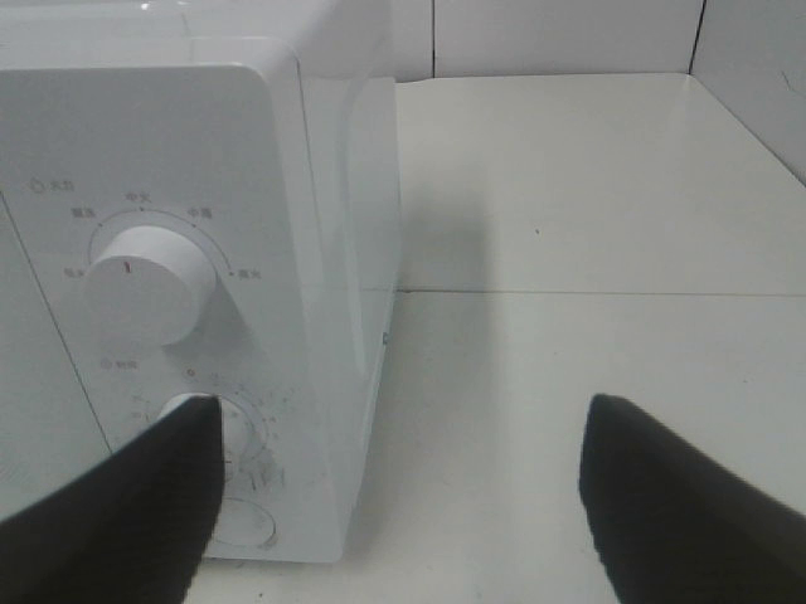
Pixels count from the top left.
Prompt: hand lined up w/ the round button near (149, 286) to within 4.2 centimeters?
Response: no

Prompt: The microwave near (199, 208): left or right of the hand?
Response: Should be left.

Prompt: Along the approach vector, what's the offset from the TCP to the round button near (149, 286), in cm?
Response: About 8.4 centimeters, forward only.

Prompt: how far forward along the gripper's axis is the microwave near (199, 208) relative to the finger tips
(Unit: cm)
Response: Approximately 9.4 centimeters.

